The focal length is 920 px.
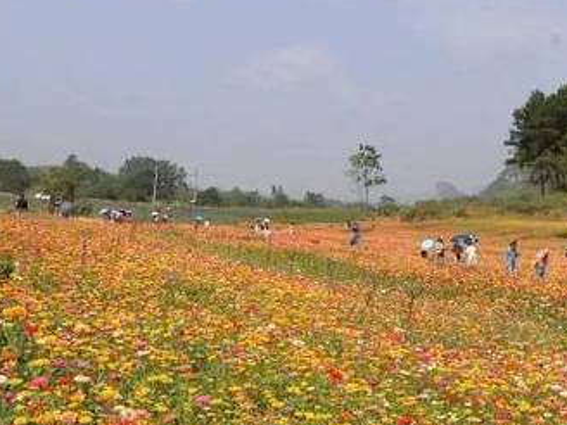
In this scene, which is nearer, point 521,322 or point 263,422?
point 263,422

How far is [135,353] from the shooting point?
303 inches

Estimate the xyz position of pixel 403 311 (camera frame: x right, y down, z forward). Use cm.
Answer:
(193, 160, 1462)

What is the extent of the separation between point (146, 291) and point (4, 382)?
5853mm

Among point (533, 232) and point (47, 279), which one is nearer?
point (47, 279)

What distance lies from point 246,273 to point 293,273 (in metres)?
4.28

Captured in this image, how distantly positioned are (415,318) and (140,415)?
8.44 metres

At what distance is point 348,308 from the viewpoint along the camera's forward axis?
13487 mm

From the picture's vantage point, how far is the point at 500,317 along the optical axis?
56.9ft

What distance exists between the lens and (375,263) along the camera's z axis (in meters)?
29.7

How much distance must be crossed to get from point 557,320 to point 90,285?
10484 mm

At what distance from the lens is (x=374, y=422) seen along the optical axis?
671 centimetres

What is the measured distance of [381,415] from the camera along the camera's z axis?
23.1 feet

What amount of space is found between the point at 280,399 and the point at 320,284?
11.0 m

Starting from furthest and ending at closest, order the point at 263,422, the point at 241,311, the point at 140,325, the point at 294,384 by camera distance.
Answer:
1. the point at 241,311
2. the point at 140,325
3. the point at 294,384
4. the point at 263,422

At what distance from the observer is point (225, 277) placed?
15.6 meters

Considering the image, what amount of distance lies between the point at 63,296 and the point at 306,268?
1626cm

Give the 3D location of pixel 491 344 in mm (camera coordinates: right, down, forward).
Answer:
(2821, 1792, 12299)

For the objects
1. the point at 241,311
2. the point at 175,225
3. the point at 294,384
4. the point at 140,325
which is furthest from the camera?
the point at 175,225

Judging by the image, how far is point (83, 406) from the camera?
6.15m

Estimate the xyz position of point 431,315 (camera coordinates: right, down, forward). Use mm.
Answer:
(2424, 1688, 14932)

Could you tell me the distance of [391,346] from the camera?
998 centimetres

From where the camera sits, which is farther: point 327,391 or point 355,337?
point 355,337
